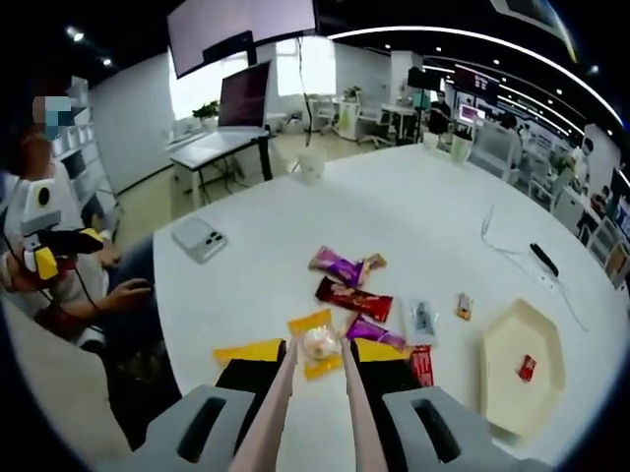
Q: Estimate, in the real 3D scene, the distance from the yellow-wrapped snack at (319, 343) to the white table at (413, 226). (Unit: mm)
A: It's about 287 millimeters.
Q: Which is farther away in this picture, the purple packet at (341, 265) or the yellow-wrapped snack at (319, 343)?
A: the purple packet
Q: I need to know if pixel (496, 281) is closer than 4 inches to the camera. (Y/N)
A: N
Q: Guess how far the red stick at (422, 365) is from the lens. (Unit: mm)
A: 177 millimeters.
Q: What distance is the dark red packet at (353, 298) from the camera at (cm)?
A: It's roughly 25 centimeters from the lens.
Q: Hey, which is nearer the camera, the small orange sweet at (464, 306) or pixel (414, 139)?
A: The small orange sweet at (464, 306) is closer.
